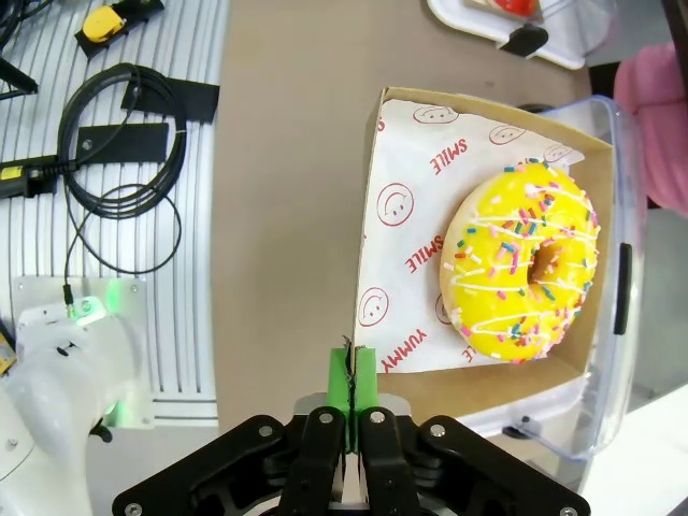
**Question:** Is the gap between the camera and the surface at <205, 163> smaller than 9 inches? True or false?
**Answer:** False.

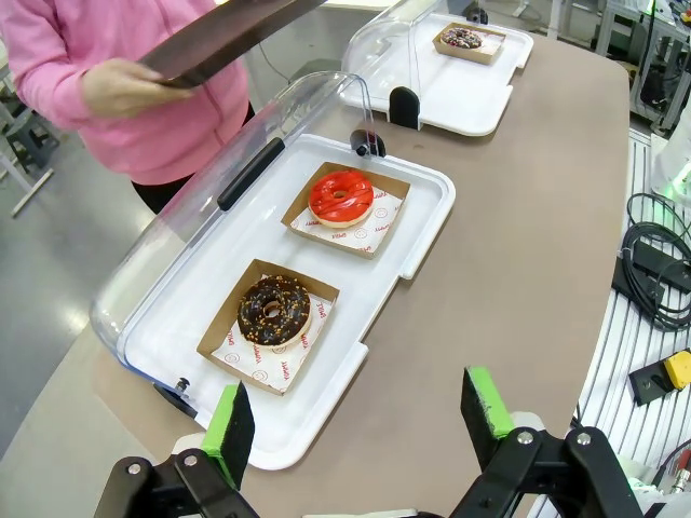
**Question:** Is the gap between the camera and the surface at <617, 288> smaller than 50 inches? True or false?
**Answer:** True.

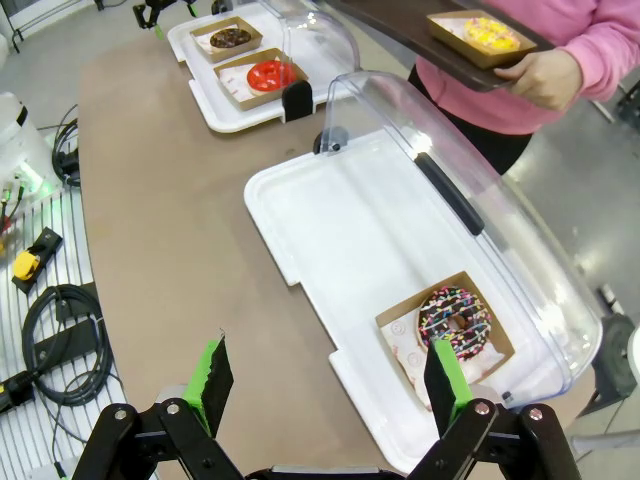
**Question:** Is the gap between the camera and the surface at <240, 432> smaller than 30 inches? True or false?
**Answer:** True.

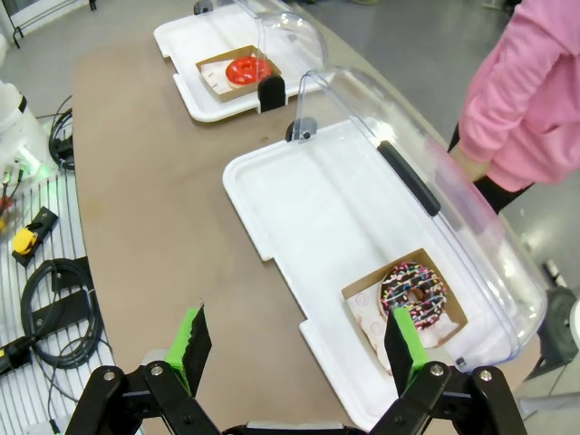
**Question:** Is the gap between the camera and the surface at <36, 130> smaller than 10 inches? True or false?
**Answer:** False.

